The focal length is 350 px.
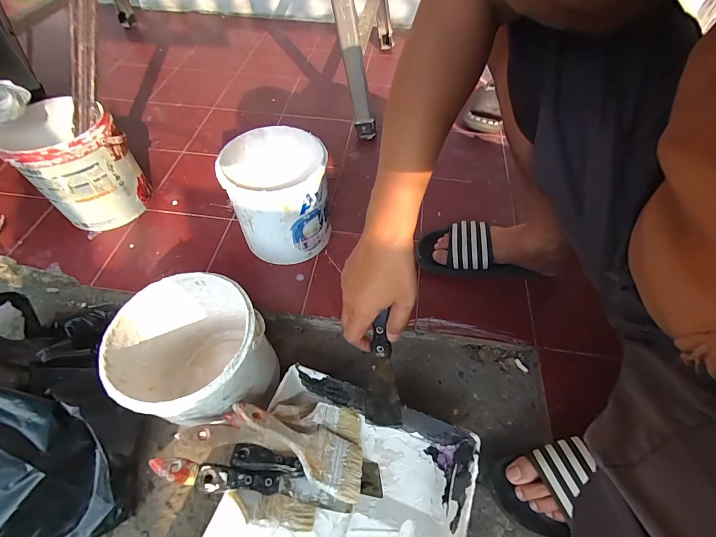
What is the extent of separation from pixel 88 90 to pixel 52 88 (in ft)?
2.184

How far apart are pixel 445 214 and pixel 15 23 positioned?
4.103 feet

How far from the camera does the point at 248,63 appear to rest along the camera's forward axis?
1.132 metres

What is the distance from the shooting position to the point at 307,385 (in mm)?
549

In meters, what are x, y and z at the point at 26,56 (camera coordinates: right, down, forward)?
(-0.970, -0.620, 1.012)

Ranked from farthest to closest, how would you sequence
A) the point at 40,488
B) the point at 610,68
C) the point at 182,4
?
1. the point at 182,4
2. the point at 40,488
3. the point at 610,68

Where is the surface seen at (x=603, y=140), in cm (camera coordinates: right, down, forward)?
(25.7, -13.4, 36.1)

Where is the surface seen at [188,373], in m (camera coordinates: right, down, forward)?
(-0.288, 0.178, 0.586)

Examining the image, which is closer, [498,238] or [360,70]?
[498,238]

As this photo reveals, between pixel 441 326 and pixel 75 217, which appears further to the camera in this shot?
pixel 75 217

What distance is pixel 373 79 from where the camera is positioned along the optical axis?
1146 millimetres

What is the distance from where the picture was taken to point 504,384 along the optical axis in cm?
58.0

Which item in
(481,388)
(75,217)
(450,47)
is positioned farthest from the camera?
(75,217)

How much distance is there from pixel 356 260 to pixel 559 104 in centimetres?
26.8

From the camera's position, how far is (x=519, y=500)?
0.450 m

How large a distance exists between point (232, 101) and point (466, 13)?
2.933ft

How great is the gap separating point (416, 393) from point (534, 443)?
0.602 ft

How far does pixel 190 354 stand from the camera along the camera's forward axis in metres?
0.605

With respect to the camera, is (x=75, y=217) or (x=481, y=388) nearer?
(x=481, y=388)

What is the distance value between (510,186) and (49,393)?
92.2 cm

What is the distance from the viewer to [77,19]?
2.081 feet

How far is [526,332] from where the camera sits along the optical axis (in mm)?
775

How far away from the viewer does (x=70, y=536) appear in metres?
0.433
